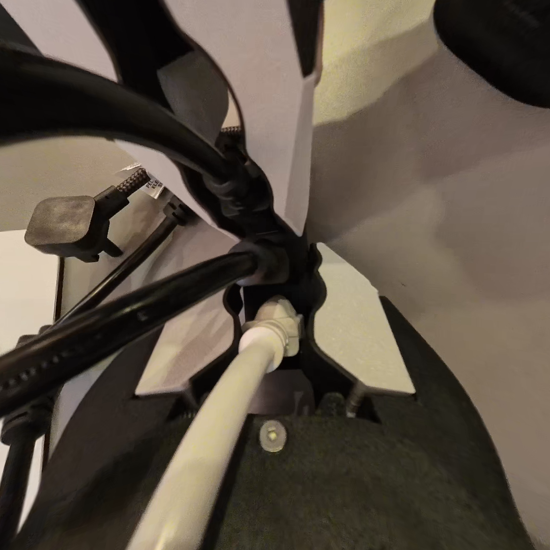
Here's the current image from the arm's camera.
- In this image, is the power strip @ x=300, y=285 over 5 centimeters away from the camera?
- yes
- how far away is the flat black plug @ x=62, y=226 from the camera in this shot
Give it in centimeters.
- 13.0 centimeters
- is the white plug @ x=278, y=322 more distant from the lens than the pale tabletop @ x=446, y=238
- no
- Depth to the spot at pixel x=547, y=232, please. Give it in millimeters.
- 131 millimeters
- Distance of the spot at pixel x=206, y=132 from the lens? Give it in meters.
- 0.097 meters
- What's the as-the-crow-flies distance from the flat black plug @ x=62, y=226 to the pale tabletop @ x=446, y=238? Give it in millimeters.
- 223 millimeters
